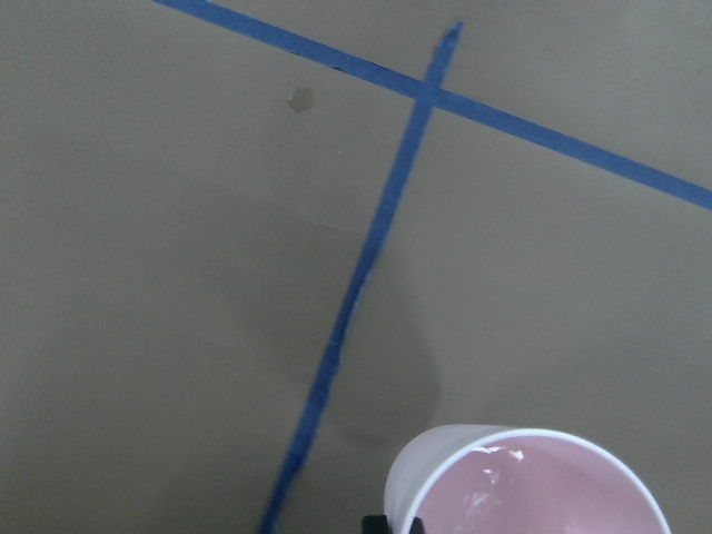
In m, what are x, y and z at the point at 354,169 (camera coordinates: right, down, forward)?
(-0.001, -0.051, 0.261)

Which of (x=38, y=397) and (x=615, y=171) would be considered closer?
(x=38, y=397)

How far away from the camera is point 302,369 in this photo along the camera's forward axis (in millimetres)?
256

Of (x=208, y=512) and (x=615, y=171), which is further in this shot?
(x=615, y=171)

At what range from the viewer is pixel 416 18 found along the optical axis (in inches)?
10.44

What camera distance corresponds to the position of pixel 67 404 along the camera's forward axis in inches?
9.75

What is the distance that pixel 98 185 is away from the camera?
25.2 cm

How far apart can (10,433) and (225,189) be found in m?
0.154

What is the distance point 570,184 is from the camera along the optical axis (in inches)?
10.55

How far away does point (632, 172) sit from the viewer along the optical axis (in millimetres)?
270

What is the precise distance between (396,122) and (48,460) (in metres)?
0.236

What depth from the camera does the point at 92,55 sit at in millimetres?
254

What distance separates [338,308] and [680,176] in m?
0.193

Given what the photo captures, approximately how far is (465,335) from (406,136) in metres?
0.105

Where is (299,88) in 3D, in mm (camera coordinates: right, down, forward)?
(-29, -91, 260)

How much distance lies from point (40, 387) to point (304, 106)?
0.187 meters

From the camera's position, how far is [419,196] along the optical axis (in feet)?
0.861

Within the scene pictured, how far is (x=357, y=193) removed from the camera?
0.855 ft

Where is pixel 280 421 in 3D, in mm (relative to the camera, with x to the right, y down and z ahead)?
(-37, 74, 254)

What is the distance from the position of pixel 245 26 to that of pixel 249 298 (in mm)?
136
